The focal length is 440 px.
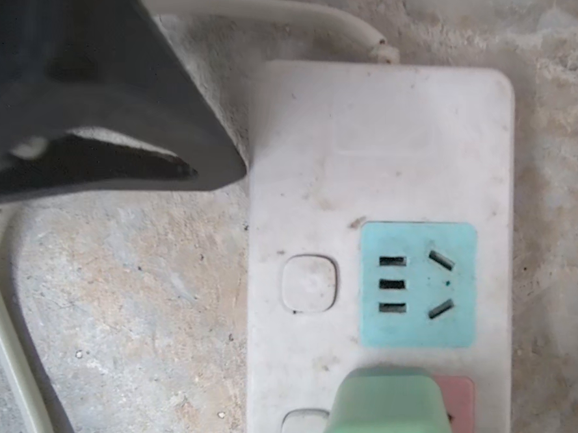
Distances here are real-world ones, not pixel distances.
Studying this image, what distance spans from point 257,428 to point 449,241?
7.5 centimetres

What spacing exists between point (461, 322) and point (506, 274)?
0.019 metres

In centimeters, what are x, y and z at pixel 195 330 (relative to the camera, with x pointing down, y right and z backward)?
(3.9, -3.1, -16.3)

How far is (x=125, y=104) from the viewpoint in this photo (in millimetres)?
79

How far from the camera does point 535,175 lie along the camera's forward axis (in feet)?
0.480

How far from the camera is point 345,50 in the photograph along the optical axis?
0.541 feet

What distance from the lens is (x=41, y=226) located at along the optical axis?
17.8cm

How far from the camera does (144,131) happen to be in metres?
0.093

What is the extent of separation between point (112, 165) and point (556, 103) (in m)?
0.143

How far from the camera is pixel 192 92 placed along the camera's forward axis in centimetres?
9.6

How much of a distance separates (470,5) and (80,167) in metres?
0.135

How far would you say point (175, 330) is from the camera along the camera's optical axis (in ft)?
0.540

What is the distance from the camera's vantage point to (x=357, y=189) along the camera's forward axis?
12.8 centimetres

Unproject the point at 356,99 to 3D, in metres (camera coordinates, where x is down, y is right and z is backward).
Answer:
(-0.031, 0.020, -0.131)

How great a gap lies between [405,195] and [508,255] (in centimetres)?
3.5

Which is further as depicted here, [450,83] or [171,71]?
[450,83]

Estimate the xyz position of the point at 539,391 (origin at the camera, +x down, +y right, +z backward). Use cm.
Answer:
(5.9, 9.0, -13.6)

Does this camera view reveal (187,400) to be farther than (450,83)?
Yes

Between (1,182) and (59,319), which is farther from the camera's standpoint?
(59,319)

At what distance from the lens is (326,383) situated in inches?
4.83

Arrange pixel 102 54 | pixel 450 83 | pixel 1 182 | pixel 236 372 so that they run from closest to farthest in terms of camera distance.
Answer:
pixel 102 54 → pixel 1 182 → pixel 450 83 → pixel 236 372

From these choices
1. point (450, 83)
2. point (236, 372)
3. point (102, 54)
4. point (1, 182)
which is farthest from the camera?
point (236, 372)

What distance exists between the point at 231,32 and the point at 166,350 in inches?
4.24
